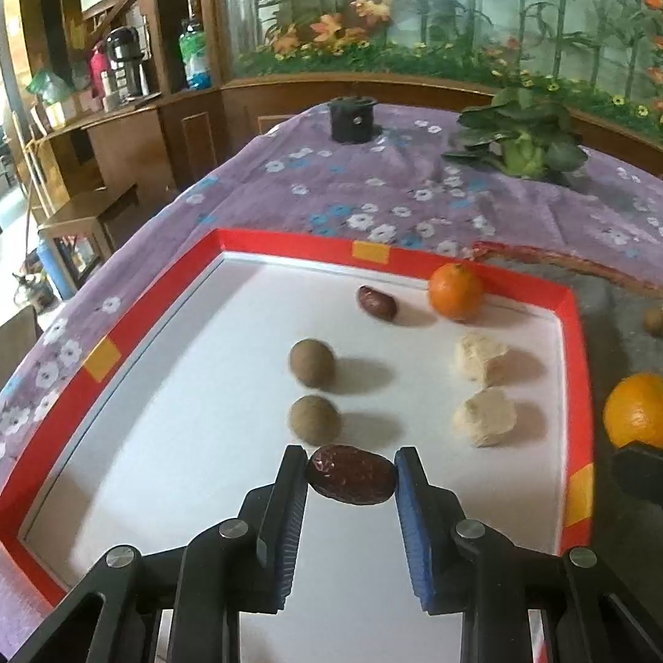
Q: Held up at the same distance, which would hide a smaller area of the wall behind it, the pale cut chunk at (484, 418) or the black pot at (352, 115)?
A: the pale cut chunk
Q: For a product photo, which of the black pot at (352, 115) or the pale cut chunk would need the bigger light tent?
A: the black pot
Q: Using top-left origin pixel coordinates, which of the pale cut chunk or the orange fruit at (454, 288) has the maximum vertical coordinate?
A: the pale cut chunk
